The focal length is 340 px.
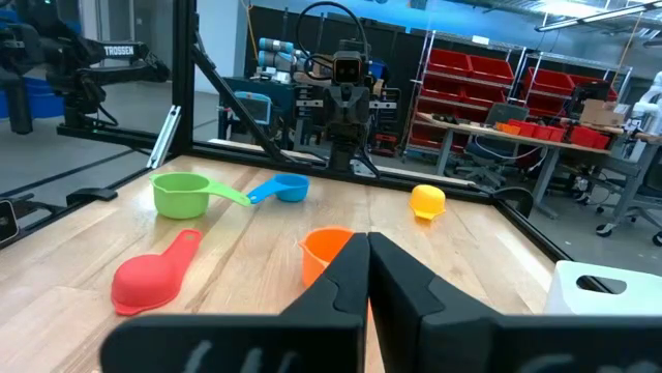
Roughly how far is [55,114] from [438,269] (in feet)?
12.968

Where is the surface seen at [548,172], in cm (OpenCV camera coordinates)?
(219.5, -16.4, 336.4)

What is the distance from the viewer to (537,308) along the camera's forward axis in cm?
41.2

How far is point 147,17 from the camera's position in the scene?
5161 millimetres

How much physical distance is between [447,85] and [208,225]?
416.2 cm

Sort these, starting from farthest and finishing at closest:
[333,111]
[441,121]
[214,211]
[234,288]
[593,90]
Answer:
[593,90]
[441,121]
[333,111]
[214,211]
[234,288]

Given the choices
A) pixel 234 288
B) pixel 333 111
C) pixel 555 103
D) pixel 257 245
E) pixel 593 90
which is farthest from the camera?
pixel 555 103

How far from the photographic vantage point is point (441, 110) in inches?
162.72

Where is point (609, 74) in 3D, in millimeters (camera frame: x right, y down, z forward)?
(3497, -1442, 4170)

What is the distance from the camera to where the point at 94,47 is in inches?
27.65

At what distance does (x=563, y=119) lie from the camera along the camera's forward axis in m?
3.269

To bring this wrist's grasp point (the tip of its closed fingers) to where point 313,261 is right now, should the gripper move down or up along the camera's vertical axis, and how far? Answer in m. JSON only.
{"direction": "down", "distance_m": 0.057}

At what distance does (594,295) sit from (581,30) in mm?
5323

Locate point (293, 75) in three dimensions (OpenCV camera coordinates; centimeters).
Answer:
(-29.8, -86.9, 256.2)

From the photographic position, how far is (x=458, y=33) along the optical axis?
4.372m

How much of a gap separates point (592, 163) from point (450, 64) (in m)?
1.853

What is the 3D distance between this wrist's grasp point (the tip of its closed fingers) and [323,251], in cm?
29.9

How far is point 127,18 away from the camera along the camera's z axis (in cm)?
504.9

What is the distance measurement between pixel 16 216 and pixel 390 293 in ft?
1.526

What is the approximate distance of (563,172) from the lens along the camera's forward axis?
3708 millimetres

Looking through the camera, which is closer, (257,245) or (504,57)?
(257,245)

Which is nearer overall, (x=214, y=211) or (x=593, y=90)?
(x=214, y=211)

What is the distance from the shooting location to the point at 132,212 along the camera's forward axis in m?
0.469

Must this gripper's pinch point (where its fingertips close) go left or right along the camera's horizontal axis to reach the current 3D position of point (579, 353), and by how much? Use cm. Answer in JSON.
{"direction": "right", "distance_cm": 1.6}

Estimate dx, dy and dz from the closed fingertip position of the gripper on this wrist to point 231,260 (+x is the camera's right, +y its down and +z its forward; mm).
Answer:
(-132, 68, 293)

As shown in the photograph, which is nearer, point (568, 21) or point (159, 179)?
point (159, 179)

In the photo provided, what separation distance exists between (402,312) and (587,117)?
409.4 centimetres
